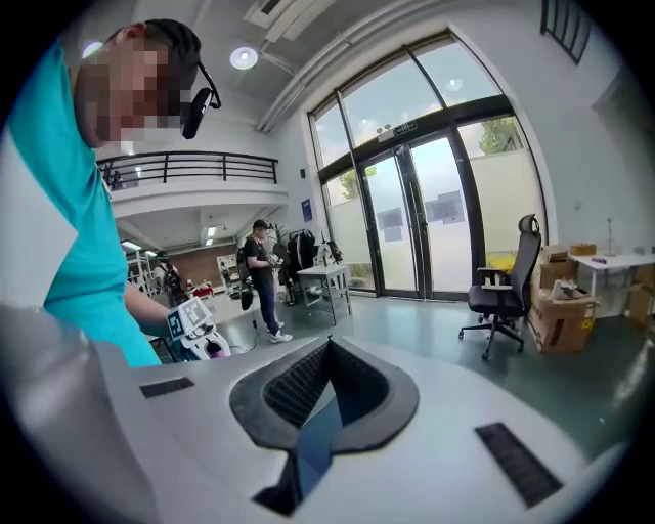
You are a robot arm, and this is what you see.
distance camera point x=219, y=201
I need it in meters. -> 2.68 metres
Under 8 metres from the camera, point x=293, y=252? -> yes
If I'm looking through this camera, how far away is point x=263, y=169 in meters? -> 3.53 metres
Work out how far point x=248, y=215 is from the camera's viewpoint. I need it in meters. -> 4.70 metres
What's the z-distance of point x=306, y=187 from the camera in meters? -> 3.13 metres
